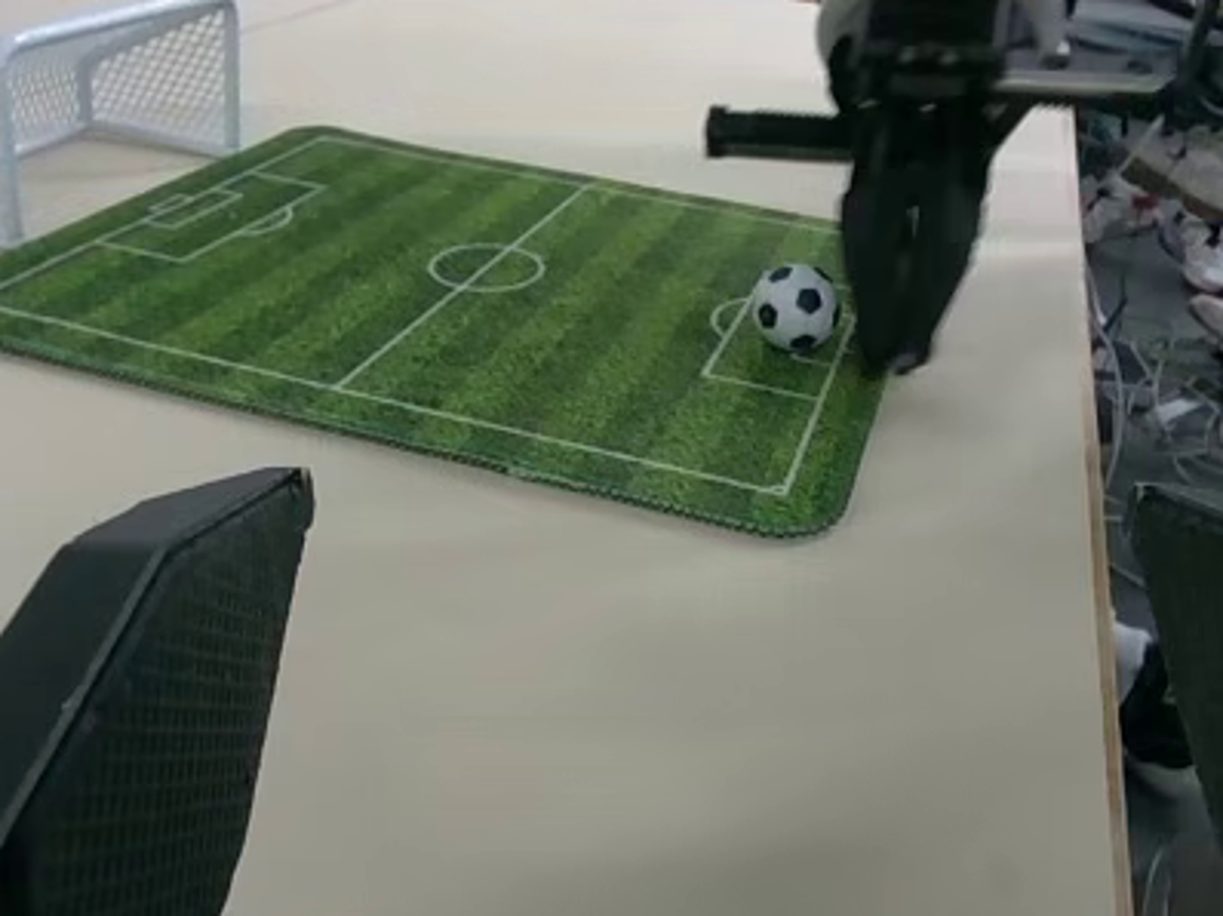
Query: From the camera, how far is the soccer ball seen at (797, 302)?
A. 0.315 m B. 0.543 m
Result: A. 0.315 m
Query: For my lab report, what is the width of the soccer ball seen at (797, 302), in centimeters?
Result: 2.2 cm.
